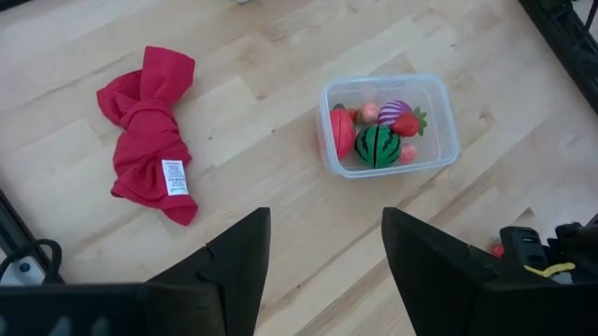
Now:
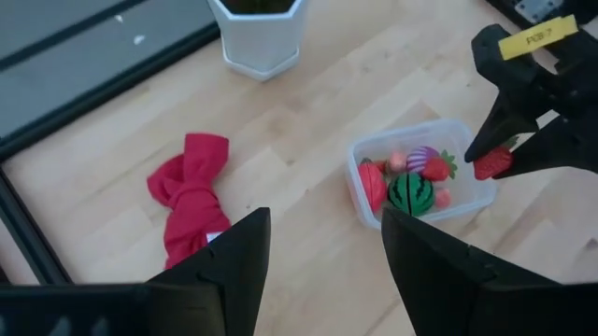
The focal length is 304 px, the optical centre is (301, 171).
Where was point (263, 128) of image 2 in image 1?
[234, 55]
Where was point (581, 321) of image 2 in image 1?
on the gripper
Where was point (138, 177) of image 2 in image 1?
[87, 89]
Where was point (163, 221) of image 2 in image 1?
[113, 141]
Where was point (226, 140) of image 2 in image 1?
[192, 61]
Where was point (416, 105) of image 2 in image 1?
[398, 56]
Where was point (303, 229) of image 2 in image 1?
[265, 167]
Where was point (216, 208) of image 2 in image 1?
[174, 133]
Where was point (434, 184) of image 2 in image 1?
[402, 139]
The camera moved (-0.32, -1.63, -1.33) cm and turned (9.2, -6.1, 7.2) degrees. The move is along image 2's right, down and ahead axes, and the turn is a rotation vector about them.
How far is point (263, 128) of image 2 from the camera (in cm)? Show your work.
Match in image 1: (234, 55)
Lens distortion: small
With the camera's turn undone = (234, 55) rotated by (-9.2, 6.1, -7.2) degrees = (259, 116)
Disparity in y = 116 - 128 = -12 px
Pixels from centre = 116 - 171 = -55 px
Depth = (focal length · move down - pixels from centre · move ahead) / disparity = (304 · (-1.63) - (-55) · (-1.33)) / (-12) = (-495.52 - 73.15) / (-12) = -568.67 / (-12) = 47.4 cm
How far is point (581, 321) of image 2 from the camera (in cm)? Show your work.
Match in image 1: it moves with the camera, so can't triangulate
Estimated depth ≈ 3.9 cm
